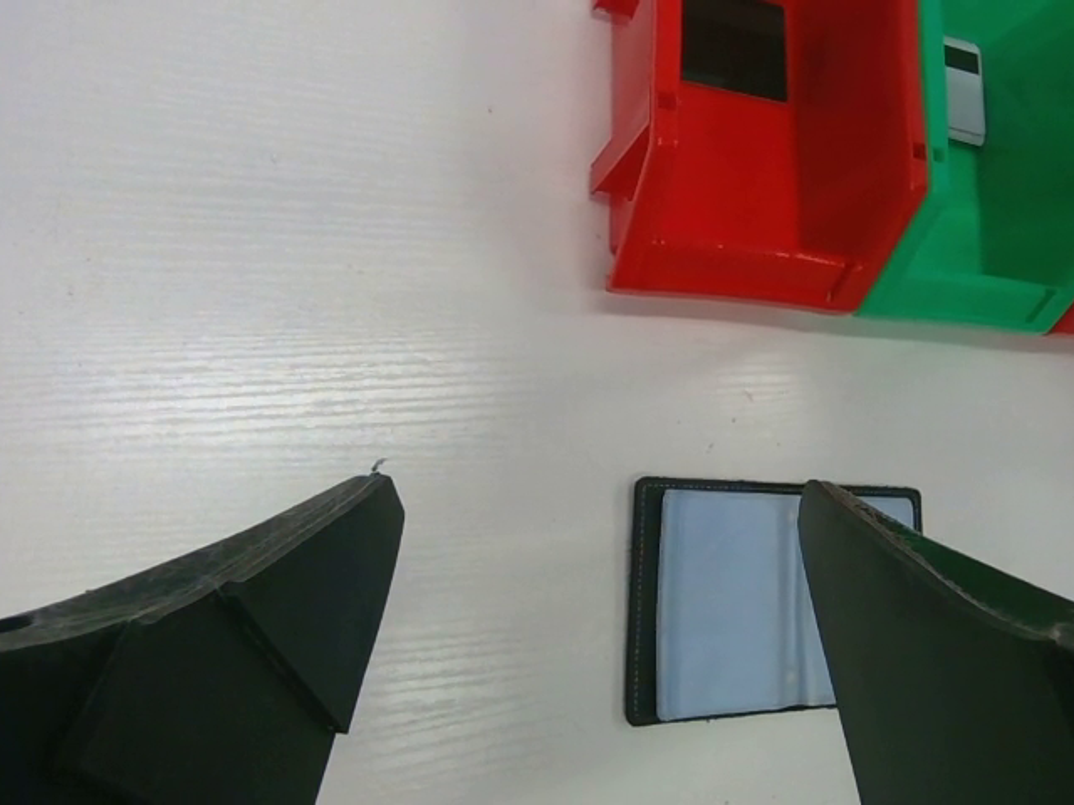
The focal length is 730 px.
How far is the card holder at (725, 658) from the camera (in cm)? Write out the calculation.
Actual size ≈ 10.3 cm
Opposite edges: (729, 482), (729, 715)
Size in the image = 715 - 482 = 233 px
Depth = focal length × actual size / size in the image = 730 × 10.3 / 233 = 32.3 cm
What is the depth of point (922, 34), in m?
0.301
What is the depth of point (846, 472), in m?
0.360
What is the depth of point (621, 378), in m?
0.323
